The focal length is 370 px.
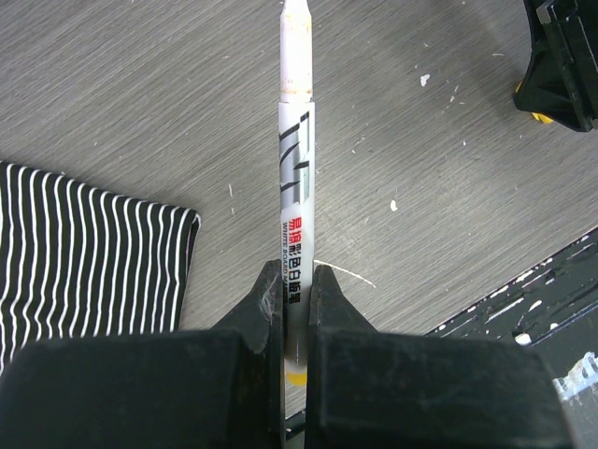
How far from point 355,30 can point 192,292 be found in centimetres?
25.5

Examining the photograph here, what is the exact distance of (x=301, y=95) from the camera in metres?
0.091

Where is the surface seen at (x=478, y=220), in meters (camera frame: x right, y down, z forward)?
(0.156, -0.005, 0.316)

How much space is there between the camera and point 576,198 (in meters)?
0.317

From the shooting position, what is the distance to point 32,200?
0.287 m

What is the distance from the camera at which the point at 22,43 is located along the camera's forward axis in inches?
11.19

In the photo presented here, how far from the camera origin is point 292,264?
11.2 cm

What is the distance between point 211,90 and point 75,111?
11.1cm

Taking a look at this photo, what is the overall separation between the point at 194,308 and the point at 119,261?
73 millimetres

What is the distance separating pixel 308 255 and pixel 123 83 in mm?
260

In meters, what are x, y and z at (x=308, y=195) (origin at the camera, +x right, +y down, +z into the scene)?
(0.003, -0.009, 0.105)

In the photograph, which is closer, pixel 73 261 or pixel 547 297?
pixel 73 261

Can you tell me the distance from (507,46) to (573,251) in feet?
0.612

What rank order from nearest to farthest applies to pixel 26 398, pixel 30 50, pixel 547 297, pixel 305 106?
1. pixel 26 398
2. pixel 305 106
3. pixel 30 50
4. pixel 547 297

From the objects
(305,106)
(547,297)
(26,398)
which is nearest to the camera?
(26,398)

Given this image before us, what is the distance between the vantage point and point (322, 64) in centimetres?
29.5

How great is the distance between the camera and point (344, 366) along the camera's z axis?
0.121 feet

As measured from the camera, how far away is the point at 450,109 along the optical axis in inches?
11.96

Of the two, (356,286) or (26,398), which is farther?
(356,286)

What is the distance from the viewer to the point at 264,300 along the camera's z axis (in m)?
0.100

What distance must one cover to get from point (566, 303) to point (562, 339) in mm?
33

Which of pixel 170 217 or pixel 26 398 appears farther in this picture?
pixel 170 217

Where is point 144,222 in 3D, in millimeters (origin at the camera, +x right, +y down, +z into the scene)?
(-123, -3, 290)
